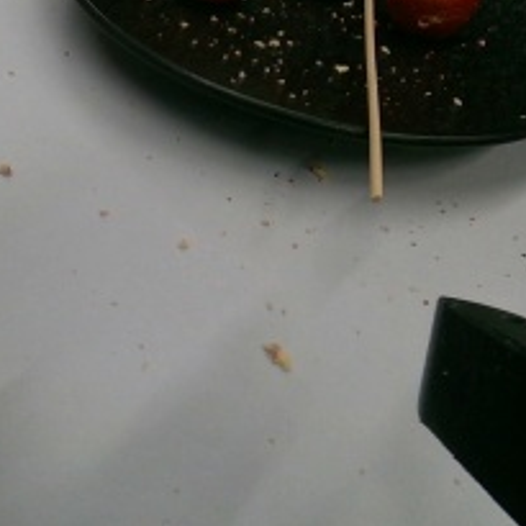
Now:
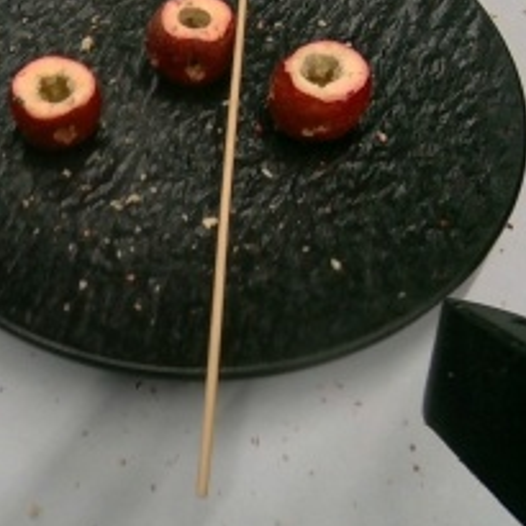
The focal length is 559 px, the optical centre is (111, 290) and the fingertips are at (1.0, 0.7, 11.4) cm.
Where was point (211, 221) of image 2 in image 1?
[343, 69]
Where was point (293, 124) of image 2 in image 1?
[413, 13]
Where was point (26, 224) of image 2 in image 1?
[184, 37]
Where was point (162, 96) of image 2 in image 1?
out of view
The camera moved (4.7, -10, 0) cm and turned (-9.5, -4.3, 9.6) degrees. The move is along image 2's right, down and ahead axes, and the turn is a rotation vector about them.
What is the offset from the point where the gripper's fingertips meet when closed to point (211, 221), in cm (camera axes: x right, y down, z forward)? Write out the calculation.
Same point in image 1: (343, 69)
Lens distortion: small
With the camera's turn undone = (343, 69) rotated by (9.5, 4.3, -9.6) degrees = (364, -102)
Disparity in y = -102 - 221 = -323 px
Pixels from centre = -102 - 290 = -392 px
Depth = (focal length * move down - pixels from centre * move ahead) / disparity = (559 * (-10) - (-392) * 0) / (-323) = (-5590 - 0) / (-323) = -5590 / (-323) = 17.3 cm
Right of the camera = (x - centre x) * depth / focal length = (211 - 111) * 17.3 / 559 = 3.1 cm
Down from the camera = (y - centre y) * depth / focal length = (221 - 290) * 17.3 / 559 = -2.1 cm
Offset = (right, down, depth) - fingertips = (3.1, -2.1, 17.3) - (1.0, 0.7, 11.4) = (2.1, -2.8, 5.9) cm
If I closed now, would that point be between the fingertips? no
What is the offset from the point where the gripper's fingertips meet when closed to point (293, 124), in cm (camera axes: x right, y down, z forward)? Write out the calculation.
Same point in image 1: (413, 13)
Lens distortion: small
With the camera's turn undone = (413, 13) rotated by (9.5, 4.3, -9.6) degrees = (441, -191)
Disparity in y = -191 - 124 = -315 px
Pixels from centre = -191 - 290 = -481 px
Depth = (focal length * move down - pixels from centre * move ahead) / disparity = (559 * (-10) - (-481) * 0) / (-315) = (-5590 - 0) / (-315) = -5590 / (-315) = 17.7 cm
Right of the camera = (x - centre x) * depth / focal length = (293 - 111) * 17.7 / 559 = 5.8 cm
Down from the camera = (y - centre y) * depth / focal length = (124 - 290) * 17.7 / 559 = -5.3 cm
Offset = (right, down, depth) - fingertips = (5.8, -5.3, 17.7) - (1.0, 0.7, 11.4) = (4.8, -6.0, 6.3) cm
If I closed now, would that point be between the fingertips? no
